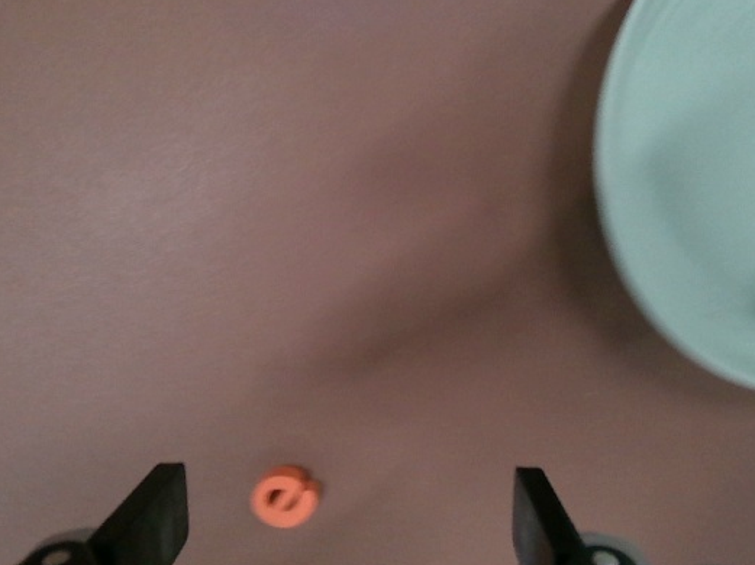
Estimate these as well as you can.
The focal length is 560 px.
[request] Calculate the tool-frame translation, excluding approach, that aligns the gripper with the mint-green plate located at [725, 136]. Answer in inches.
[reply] right: 5.5 in, then up: 4.2 in
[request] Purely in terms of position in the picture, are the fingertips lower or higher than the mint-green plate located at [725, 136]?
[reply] lower
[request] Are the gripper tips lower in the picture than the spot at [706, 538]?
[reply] no
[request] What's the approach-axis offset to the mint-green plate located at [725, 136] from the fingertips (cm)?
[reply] 6.1 cm
